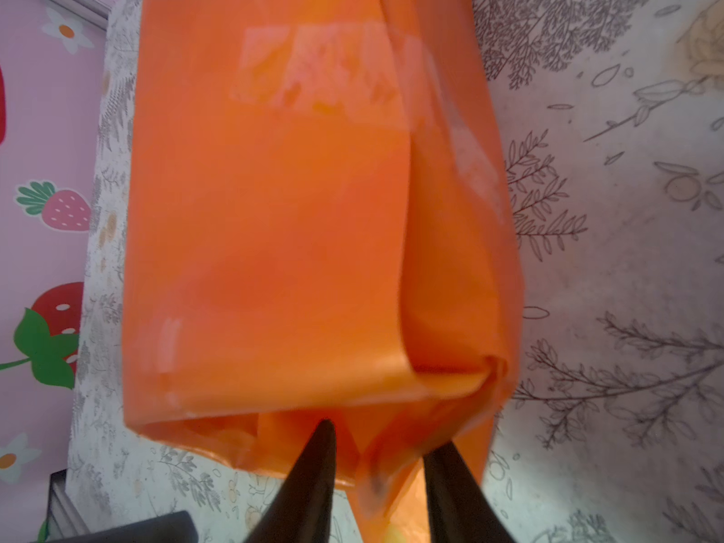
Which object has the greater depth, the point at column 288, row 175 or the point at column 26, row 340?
the point at column 26, row 340
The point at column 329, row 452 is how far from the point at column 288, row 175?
2.6 inches
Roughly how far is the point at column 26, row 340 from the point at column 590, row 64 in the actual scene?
29.3 inches
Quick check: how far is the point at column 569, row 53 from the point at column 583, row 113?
0.9 inches
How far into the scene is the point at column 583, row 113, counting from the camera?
4.1 inches
